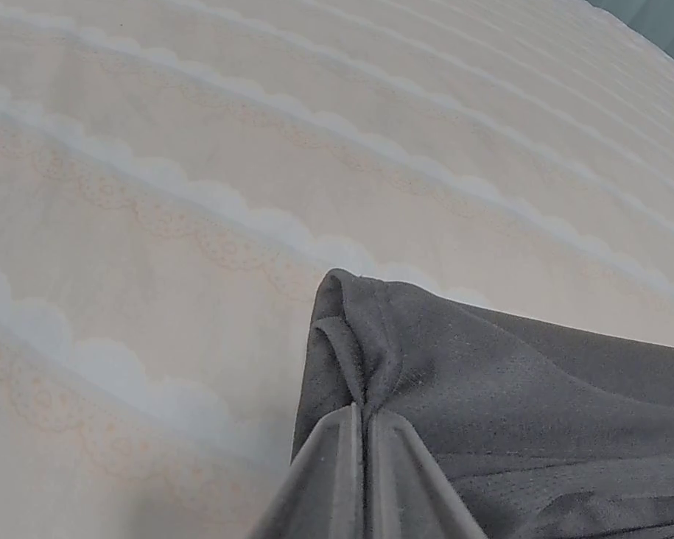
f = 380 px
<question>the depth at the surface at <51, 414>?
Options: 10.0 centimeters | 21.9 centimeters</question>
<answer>10.0 centimeters</answer>
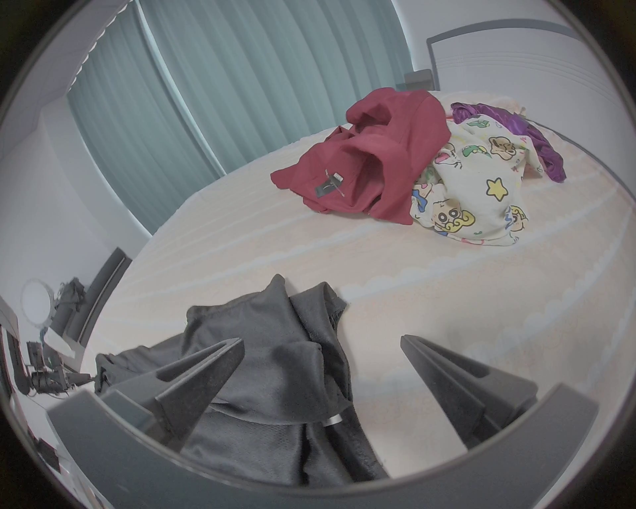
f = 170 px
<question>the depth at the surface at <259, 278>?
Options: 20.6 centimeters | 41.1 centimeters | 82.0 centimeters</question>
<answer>20.6 centimeters</answer>
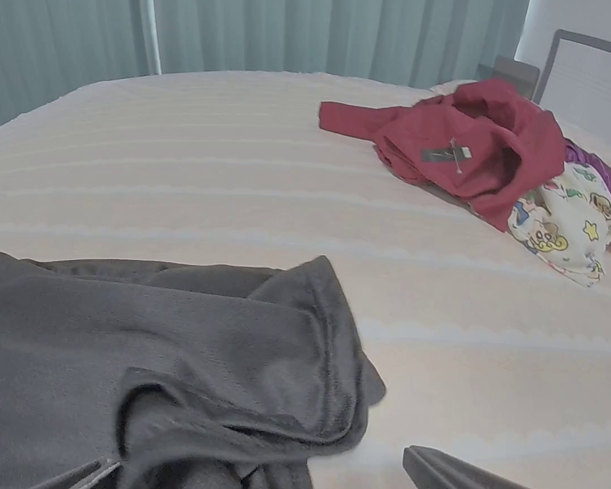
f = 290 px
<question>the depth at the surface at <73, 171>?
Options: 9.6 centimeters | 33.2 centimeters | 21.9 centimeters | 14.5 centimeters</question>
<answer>33.2 centimeters</answer>
